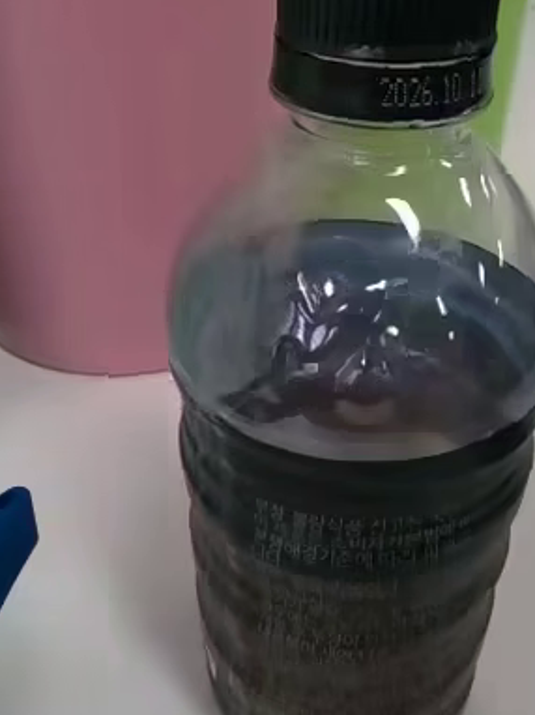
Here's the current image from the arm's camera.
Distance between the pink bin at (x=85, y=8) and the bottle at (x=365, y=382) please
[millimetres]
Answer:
157 mm
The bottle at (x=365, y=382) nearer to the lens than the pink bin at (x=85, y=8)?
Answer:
yes
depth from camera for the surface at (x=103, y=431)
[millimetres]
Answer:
279 mm
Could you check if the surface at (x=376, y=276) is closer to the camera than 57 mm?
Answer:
no
